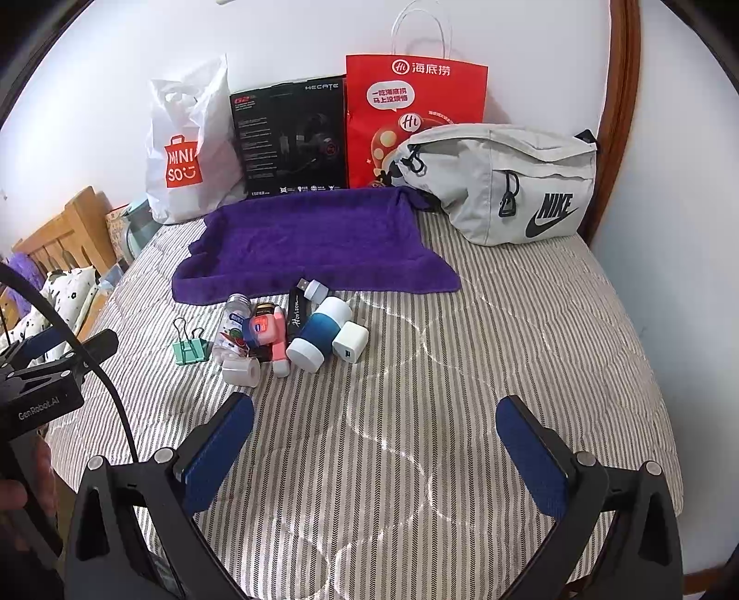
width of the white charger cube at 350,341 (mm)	29
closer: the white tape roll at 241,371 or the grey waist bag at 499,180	white tape roll
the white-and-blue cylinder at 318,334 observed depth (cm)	27
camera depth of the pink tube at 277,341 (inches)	11
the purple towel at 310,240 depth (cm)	41
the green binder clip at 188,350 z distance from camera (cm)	28
